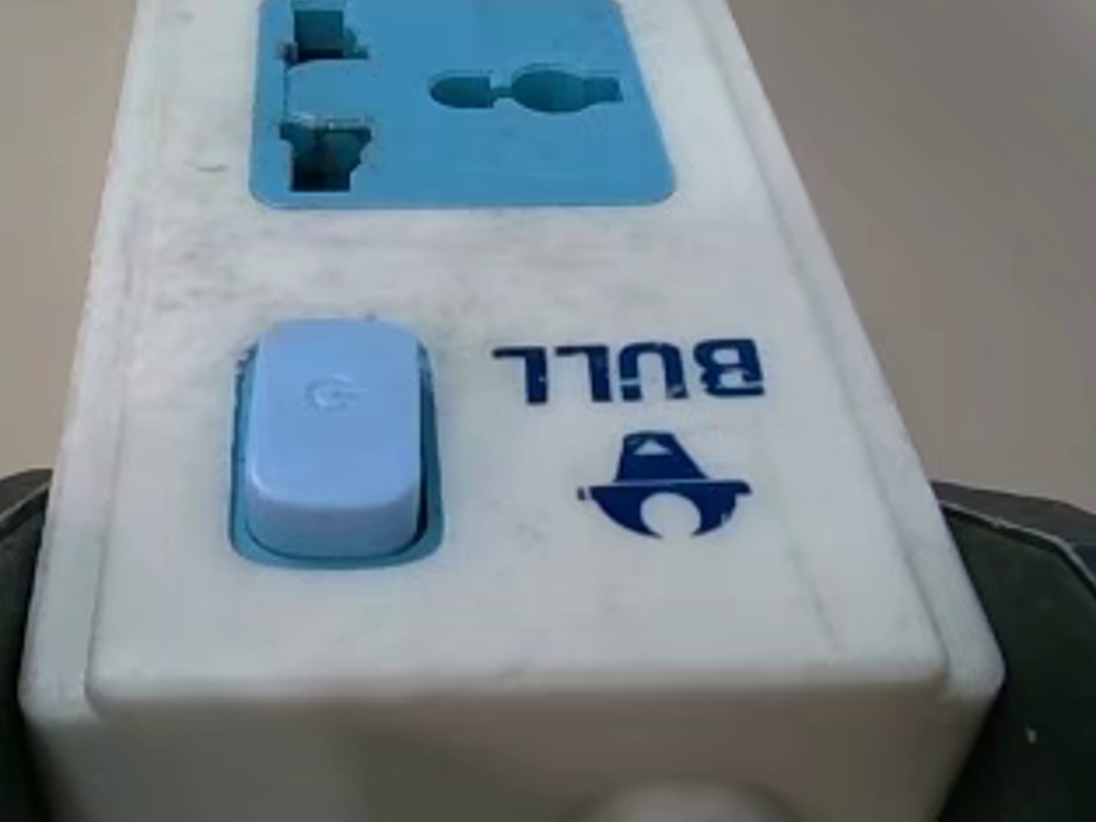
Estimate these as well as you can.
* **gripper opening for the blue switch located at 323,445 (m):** 0.011
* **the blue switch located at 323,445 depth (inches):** 3.1
